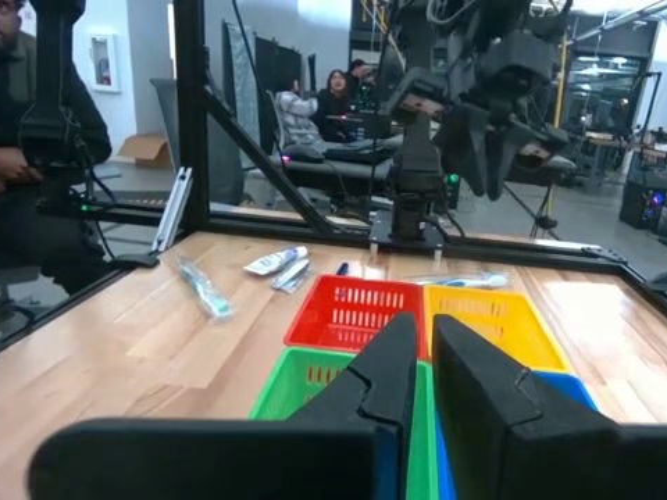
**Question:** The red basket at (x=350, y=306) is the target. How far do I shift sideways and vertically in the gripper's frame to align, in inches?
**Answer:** The alignment correction needed for the red basket at (x=350, y=306) in the gripper frame is 2.1 in to the left and 6.7 in down.

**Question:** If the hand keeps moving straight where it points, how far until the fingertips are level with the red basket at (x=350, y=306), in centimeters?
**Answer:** 34.3 cm in the pointing direction.

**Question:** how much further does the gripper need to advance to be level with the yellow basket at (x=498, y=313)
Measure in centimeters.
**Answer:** The yellow basket at (x=498, y=313): 34.1 cm.

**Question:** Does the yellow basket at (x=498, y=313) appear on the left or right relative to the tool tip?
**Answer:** I'd say right.

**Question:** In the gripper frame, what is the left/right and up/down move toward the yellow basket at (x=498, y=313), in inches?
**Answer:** The in-plane displacement from the gripper axis to the yellow basket at (x=498, y=313) amounts to 4.2 in to the right and 7.0 in down.

